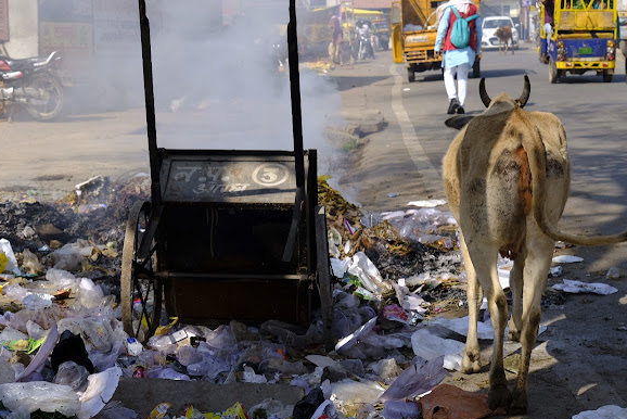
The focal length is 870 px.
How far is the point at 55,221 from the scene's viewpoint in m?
6.86

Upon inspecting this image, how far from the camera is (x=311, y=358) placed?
4.18 m

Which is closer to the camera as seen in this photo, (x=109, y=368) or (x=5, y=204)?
(x=109, y=368)

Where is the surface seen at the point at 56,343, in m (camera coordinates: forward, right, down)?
(3.82, -1.13, 0.59)

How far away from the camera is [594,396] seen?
3.69m

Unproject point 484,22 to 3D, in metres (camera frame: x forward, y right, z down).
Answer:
(45.18, 8.78, -9.63)

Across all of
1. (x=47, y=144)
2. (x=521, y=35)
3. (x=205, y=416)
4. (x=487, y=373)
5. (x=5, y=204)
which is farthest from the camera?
(x=521, y=35)

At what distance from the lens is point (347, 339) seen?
170 inches

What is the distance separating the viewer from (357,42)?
3904 centimetres

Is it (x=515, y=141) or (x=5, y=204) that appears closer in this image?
(x=515, y=141)

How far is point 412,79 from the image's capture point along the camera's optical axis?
22153 millimetres

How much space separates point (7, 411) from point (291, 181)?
5.55ft

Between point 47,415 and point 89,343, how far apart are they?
1.01 m

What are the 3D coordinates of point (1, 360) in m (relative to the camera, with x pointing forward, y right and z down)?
(3.68, -1.33, 0.64)

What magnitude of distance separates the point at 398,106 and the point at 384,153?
5.77 metres

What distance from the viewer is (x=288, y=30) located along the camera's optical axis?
3821 millimetres

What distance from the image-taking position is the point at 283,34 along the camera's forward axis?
25976 millimetres

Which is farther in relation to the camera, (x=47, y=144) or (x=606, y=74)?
(x=606, y=74)

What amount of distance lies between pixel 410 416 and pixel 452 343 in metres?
0.93

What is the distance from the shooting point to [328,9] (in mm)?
39185

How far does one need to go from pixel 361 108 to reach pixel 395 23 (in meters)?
7.78

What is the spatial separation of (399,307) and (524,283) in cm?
148

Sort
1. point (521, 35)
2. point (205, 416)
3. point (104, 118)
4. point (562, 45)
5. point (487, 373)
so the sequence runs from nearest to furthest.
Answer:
point (205, 416) → point (487, 373) → point (104, 118) → point (562, 45) → point (521, 35)
